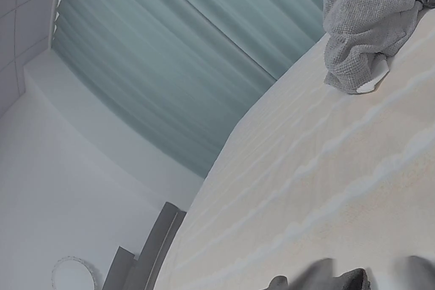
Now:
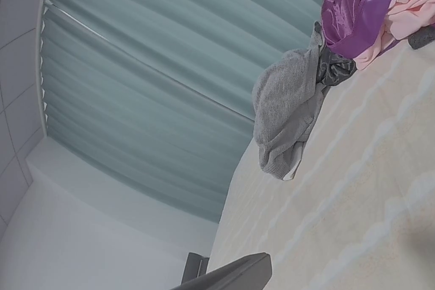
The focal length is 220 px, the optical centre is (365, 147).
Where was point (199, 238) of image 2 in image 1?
[180, 189]
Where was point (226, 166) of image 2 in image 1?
[228, 120]
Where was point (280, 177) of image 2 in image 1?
[351, 87]
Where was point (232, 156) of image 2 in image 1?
[237, 110]
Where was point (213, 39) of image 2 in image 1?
out of view
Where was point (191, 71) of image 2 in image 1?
[220, 8]
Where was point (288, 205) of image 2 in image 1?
[372, 117]
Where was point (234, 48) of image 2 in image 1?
out of view
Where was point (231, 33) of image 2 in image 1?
out of view
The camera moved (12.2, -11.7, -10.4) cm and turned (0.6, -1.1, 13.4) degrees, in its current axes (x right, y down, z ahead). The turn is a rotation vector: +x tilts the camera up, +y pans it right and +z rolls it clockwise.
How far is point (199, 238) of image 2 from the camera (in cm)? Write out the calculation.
Same point in image 1: (180, 189)
Lens distortion: too large to triangulate
Estimated depth ≈ 201.7 cm
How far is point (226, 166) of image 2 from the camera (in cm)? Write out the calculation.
Same point in image 1: (228, 120)
Lens distortion: too large to triangulate
Estimated depth ≈ 181.2 cm
